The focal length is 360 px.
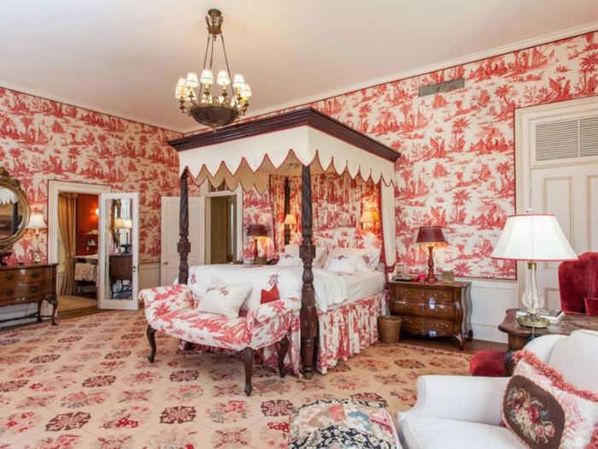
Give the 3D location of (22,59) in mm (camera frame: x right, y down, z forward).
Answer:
(-3417, -2039, 4480)

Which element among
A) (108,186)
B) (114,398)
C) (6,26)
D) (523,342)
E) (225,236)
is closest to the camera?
(523,342)

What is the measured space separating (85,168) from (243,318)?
176 inches

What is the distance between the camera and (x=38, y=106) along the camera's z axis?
5.50m

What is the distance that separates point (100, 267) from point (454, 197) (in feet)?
19.0

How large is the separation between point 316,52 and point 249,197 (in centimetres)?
297

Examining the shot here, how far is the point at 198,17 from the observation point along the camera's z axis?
3.61 meters

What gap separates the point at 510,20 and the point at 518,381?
12.1 feet

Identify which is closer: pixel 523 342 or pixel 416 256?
pixel 523 342

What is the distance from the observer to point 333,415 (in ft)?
4.86

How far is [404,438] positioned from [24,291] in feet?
17.5

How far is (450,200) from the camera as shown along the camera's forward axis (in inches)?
180

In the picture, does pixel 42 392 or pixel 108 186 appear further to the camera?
pixel 108 186

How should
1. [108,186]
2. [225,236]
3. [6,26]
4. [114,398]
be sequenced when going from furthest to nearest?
[225,236]
[108,186]
[6,26]
[114,398]

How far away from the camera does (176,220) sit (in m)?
6.85

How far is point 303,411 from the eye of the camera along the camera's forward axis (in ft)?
5.17

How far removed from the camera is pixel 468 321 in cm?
437

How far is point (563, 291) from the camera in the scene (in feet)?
10.9

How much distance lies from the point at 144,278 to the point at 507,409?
21.2 ft

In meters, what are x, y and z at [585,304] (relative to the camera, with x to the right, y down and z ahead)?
(2.43, 0.68, 3.08)

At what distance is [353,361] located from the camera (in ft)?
12.0

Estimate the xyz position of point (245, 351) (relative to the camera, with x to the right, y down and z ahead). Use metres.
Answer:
(-0.43, 1.01, 2.89)
